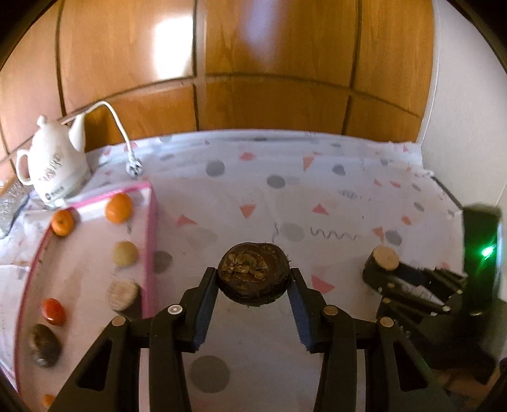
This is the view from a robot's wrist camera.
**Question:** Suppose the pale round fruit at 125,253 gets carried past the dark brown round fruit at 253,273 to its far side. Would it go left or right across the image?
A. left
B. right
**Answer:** B

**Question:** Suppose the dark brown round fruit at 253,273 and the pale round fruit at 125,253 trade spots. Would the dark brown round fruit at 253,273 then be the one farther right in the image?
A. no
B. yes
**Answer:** A

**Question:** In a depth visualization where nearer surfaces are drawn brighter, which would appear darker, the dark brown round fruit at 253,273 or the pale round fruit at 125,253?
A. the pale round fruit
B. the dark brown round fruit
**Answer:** A

